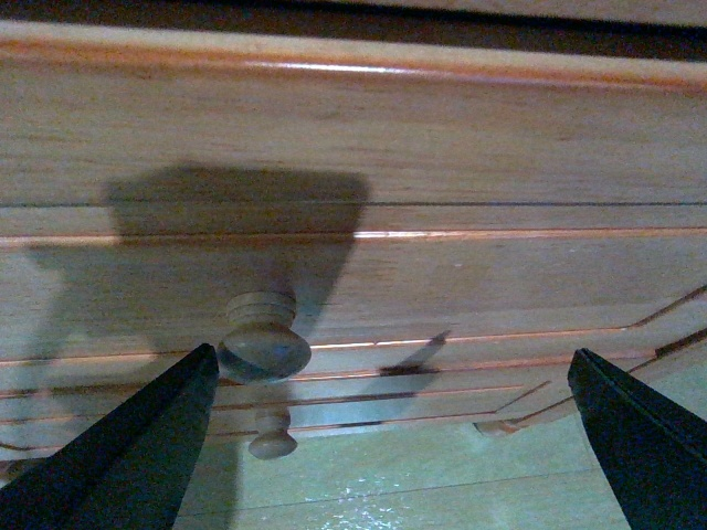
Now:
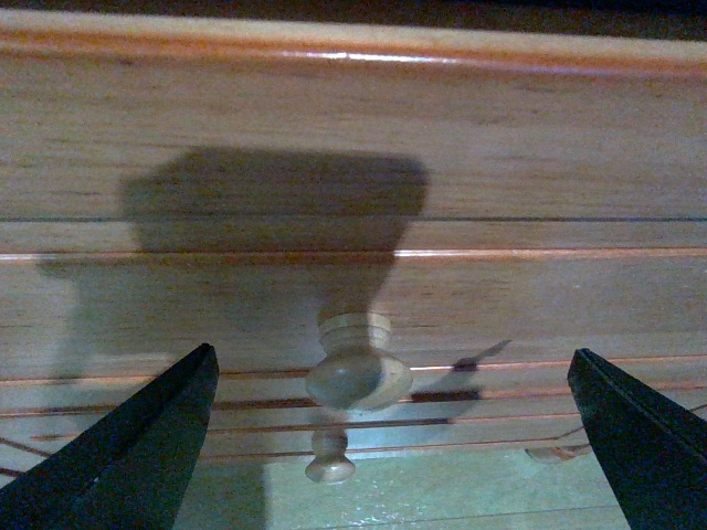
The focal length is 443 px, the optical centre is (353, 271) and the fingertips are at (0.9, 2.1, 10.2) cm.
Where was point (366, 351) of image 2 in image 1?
[263, 327]
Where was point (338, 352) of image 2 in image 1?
[239, 328]
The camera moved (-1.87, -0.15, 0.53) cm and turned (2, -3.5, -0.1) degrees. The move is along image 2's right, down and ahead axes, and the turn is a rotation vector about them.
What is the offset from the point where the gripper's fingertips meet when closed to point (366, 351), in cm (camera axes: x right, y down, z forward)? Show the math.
In image 1: (263, 327)
Lens distortion: small
With the camera's turn undone = (263, 327) rotated by (-2, 3.5, 0.1) degrees = (290, 342)
Shift in x = 290 − 366 = -76 px
Pixels from centre = 290 − 353 = -63 px
Depth = (focal length × move right − pixels from centre × move ahead) / shift = (443 × (-1.87) − (-63) × 0.53) / (-76) = (-828.41 − (-33.39)) / (-76) = -795.02 / (-76) = 10.5 cm
Right of the camera = (x − centre x) × depth / focal length = (366 − 353) × 10.5 / 443 = 0.3 cm
Down from the camera = (y − centre y) × depth / focal length = (351 − 271) × 10.5 / 443 = 1.9 cm
Offset = (right, down, depth) − fingertips = (0.3, 1.9, 10.5) − (0.9, 2.1, 10.2) = (-0.6, -0.2, 0.3) cm
Between the fingers? yes
